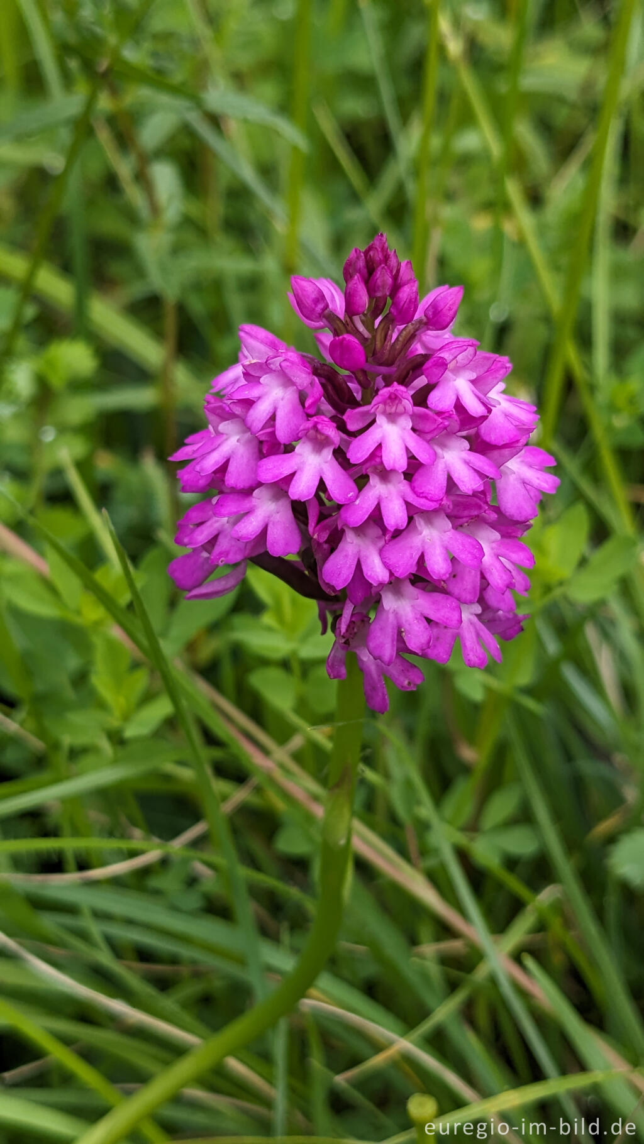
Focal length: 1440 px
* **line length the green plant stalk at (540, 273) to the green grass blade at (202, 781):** 115 millimeters
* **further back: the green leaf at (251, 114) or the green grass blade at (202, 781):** the green leaf
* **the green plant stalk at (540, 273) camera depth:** 251 millimeters
